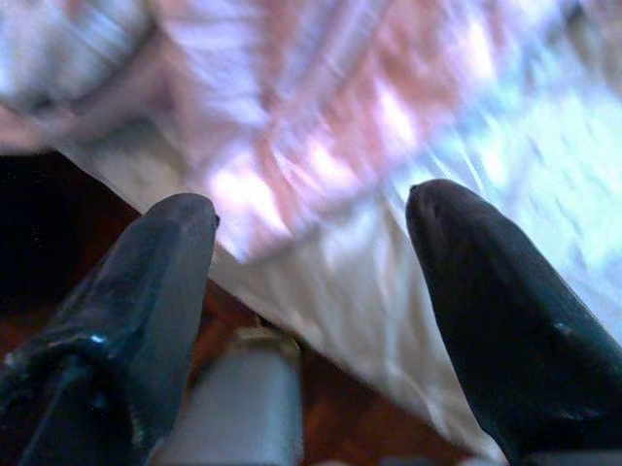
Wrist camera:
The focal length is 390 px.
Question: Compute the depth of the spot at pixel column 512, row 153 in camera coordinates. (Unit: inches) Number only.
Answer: 8.9

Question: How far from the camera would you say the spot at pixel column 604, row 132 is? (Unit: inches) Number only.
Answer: 8.9

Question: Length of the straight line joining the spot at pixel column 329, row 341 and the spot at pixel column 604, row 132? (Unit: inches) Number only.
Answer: 8.5

